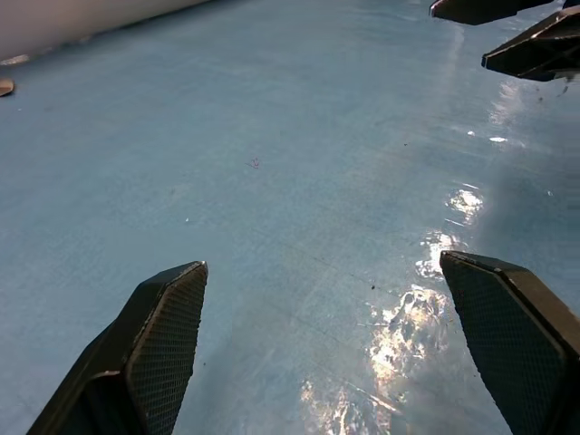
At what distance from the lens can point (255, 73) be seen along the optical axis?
365 mm

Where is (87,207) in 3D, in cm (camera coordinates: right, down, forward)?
(-13.1, -0.8, 22.8)

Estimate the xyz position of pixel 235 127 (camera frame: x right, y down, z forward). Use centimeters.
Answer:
(-4.5, -7.3, 28.6)

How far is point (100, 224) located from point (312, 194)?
13.0cm

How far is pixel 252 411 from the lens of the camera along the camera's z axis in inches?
5.27

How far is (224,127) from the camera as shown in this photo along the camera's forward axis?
28.7 cm

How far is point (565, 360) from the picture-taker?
0.199 ft

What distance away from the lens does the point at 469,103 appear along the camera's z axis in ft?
0.99

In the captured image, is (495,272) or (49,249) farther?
(49,249)

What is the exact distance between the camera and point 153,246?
0.20 m

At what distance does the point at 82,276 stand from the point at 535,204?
0.26 meters

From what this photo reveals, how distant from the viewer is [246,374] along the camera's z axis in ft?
0.47

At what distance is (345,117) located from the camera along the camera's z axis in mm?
291

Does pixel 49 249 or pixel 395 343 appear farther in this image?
pixel 49 249

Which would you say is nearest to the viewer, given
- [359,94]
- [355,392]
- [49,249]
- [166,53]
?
[355,392]

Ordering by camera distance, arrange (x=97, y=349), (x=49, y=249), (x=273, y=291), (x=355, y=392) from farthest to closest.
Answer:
(x=49, y=249) > (x=273, y=291) > (x=355, y=392) > (x=97, y=349)

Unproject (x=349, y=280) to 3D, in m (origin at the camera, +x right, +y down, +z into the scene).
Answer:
(0.028, 0.030, 0.174)

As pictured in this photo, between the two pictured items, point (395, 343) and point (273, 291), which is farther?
point (273, 291)

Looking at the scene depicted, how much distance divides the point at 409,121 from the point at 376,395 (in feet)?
0.70

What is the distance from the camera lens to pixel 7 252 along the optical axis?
0.20 m

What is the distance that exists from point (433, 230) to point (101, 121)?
282 mm

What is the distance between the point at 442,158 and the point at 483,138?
45 mm

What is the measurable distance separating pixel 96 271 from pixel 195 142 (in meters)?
0.12
